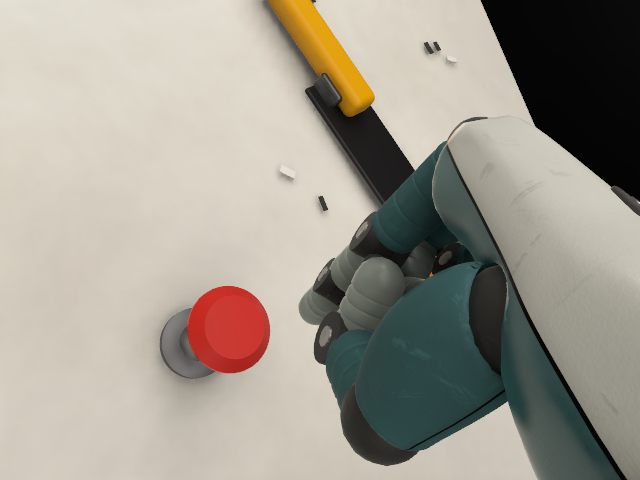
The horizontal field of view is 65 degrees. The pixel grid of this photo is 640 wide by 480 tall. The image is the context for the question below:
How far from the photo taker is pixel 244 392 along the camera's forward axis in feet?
1.29

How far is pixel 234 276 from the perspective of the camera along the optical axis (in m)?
0.42

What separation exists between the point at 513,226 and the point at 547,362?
0.03 meters

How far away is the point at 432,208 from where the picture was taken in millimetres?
147

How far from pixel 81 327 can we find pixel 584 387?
0.34 m

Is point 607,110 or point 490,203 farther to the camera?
point 607,110

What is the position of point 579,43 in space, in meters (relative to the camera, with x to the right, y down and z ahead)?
(0.481, -0.364, 0.937)

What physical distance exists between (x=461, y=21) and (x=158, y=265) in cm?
57.6

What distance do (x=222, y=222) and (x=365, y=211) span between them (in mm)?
158

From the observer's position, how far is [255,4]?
0.52m

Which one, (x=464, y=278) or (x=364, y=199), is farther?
(x=364, y=199)

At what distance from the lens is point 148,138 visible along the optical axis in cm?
41.2

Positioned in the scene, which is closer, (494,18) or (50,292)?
(50,292)

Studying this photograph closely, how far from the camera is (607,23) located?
894 millimetres

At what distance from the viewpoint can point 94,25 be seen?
41.7 centimetres

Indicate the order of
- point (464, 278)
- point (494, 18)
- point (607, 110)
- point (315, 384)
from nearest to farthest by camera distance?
point (464, 278), point (315, 384), point (607, 110), point (494, 18)

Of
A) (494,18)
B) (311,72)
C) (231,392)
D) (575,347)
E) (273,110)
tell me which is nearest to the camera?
(575,347)

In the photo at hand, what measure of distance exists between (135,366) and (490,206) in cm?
31.5

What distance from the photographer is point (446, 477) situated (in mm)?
471

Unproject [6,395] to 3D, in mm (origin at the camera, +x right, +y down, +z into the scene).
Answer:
(-193, 96, 311)

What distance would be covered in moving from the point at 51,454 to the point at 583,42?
102.7cm

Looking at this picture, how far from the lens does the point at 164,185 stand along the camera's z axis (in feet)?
1.34

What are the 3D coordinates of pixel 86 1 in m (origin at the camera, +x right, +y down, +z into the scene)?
(-0.194, -0.198, 0.419)
